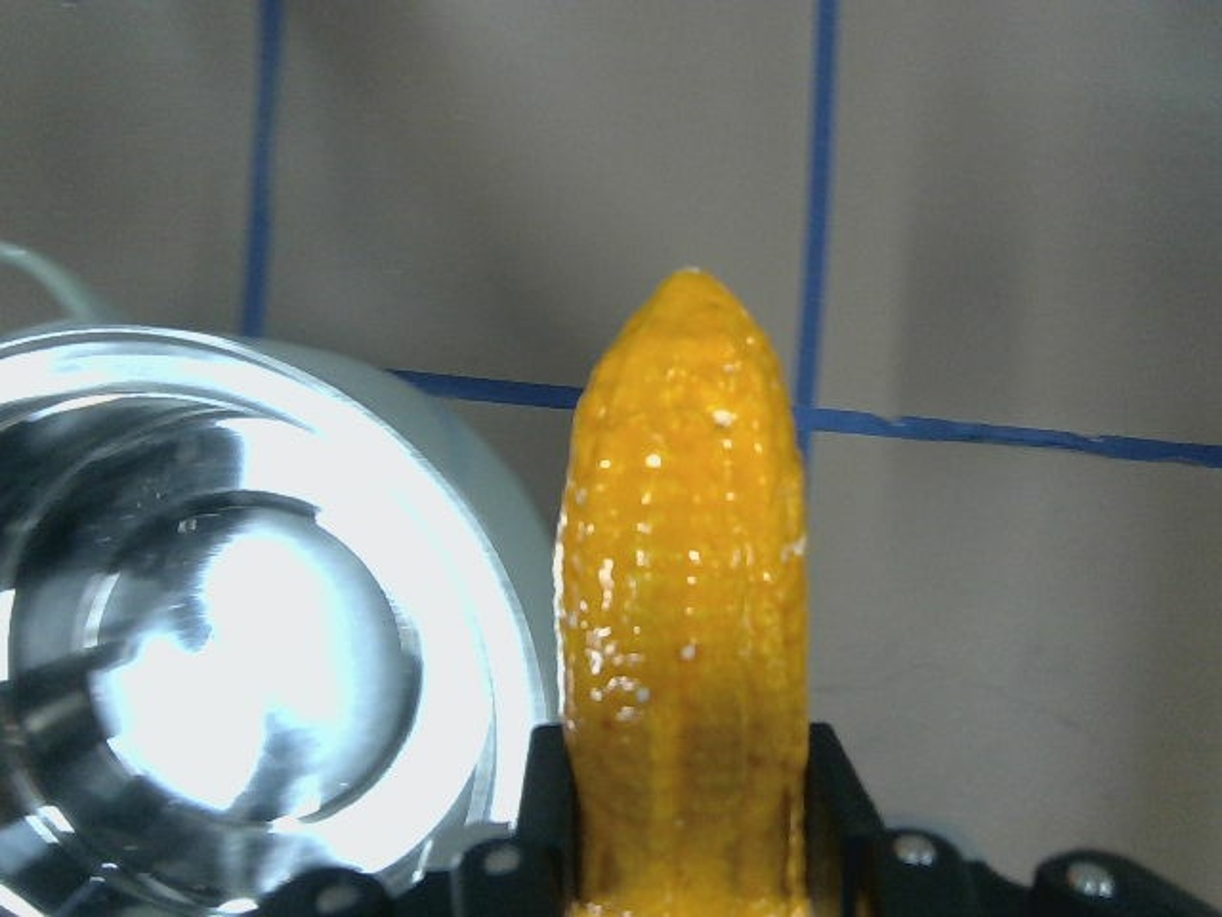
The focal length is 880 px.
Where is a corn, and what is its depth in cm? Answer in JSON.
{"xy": [680, 535], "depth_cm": 13.6}
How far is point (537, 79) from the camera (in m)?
0.379
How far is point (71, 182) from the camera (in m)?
0.378
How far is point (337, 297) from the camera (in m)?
0.380
